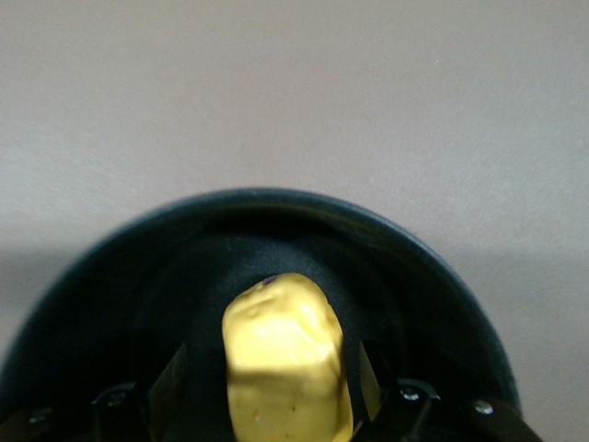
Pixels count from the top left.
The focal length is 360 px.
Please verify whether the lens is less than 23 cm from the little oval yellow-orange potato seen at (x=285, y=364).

Yes

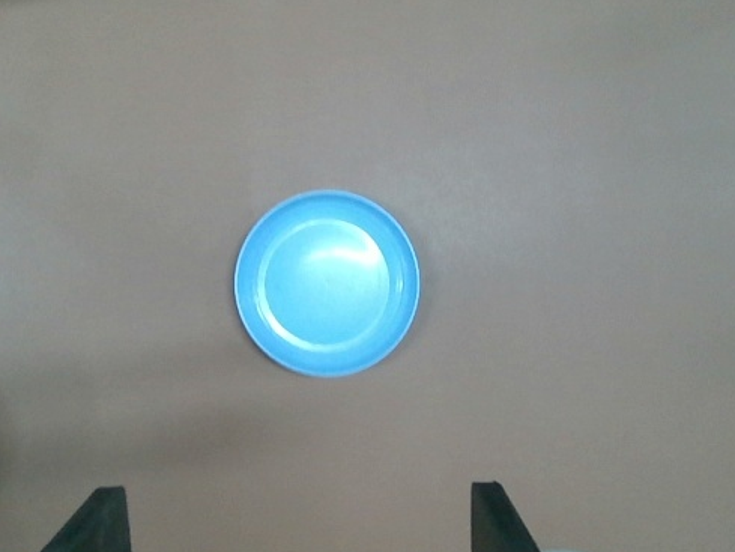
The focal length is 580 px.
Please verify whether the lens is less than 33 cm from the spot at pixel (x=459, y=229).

No

